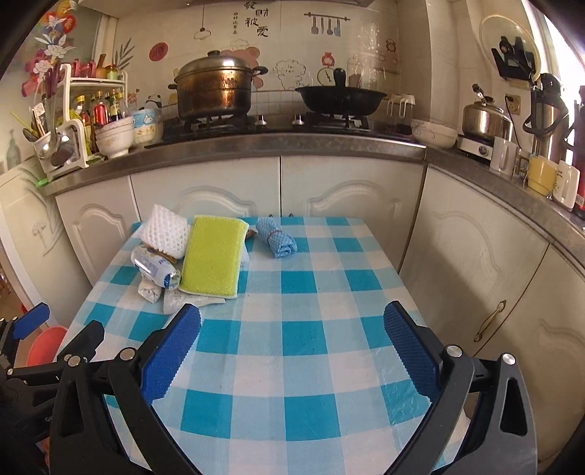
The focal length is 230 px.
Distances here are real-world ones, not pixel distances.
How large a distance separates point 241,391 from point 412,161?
64.6 centimetres

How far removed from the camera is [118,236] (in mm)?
559

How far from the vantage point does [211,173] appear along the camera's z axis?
1.674 feet

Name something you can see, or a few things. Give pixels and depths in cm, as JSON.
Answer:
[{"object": "rolled blue cloth", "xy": [276, 242], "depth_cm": 41.5}, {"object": "yellow-green sponge", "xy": [214, 259], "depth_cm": 32.2}]

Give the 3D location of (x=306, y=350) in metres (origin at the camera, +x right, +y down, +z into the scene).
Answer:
(0.015, 0.138, 0.261)

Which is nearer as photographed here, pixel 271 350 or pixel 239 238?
pixel 271 350

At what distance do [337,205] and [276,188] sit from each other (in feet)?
0.555

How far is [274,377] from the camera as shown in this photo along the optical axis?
227 millimetres

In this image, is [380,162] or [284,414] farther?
[380,162]

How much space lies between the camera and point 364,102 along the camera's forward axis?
0.591 m

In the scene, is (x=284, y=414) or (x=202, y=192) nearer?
(x=284, y=414)

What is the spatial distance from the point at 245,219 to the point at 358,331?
0.393 metres

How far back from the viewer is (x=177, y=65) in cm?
69.8

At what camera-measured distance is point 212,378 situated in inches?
8.59

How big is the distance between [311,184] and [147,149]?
0.428 meters

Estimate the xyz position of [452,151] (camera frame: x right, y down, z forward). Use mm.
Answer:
(467, -267, 503)

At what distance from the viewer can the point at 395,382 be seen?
214mm

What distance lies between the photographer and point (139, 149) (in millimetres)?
455
